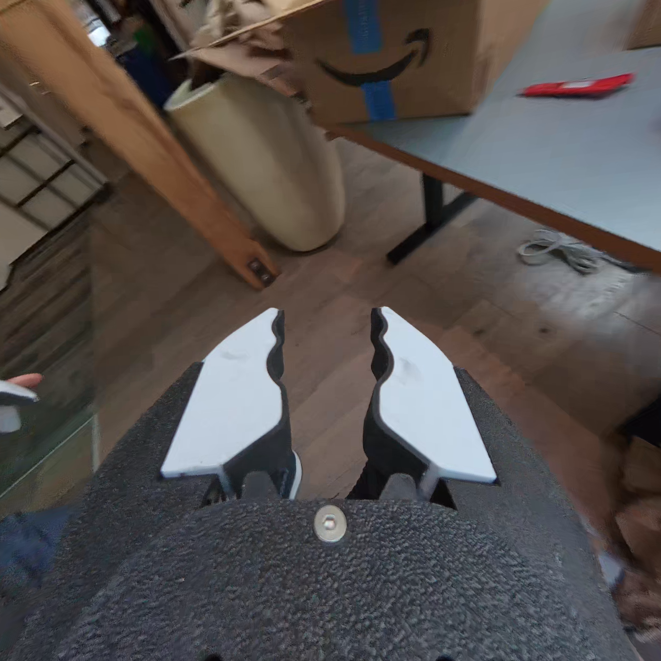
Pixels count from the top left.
1. Please tell me the depth of the spot at pixel 323,446 as seen from the camera. Use centimetres.
108.6
2. From where this photo was taken, how far away is the spot at pixel 35,352 in centimetres?
237.9
3. Tell me the distance between the camera and the spot at pixel 570,263. Use centimetres.
104.6
4. Nearer to camera: the spot at pixel 597,332, or the spot at pixel 160,189?
spot at pixel 597,332
5. If I'm looking through this camera, how far away is the spot at pixel 358,468 in centimetres?
100.3
6. How far does the spot at pixel 111,312 lie from the point of view of this shot in centimetres?
219.9
7. How far apart, point to point, are the spot at pixel 323,446 and the spot at pixel 358,468 in centimetres?
15.9
8. How much is the distance from the spot at pixel 35,352 to the spot at pixel 111,312 in centimetres?
87.2
